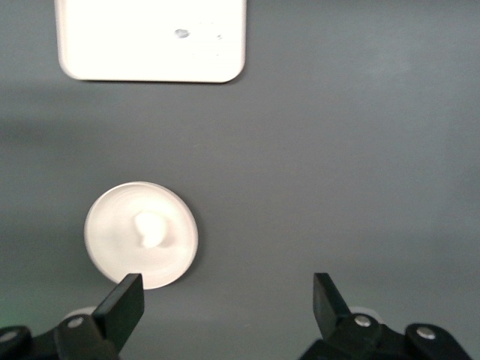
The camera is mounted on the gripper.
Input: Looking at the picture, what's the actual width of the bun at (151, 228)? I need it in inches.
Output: 2.3 in wide.
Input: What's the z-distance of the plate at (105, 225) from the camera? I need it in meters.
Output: I'd estimate 0.530 m.
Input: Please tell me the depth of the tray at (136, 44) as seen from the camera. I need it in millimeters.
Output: I'd say 484 mm.
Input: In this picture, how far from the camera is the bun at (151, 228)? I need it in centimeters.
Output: The camera is 52.9 cm from the bun at (151, 228).
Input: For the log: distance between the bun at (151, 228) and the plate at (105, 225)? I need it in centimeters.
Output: About 8.5 cm, straight-line.
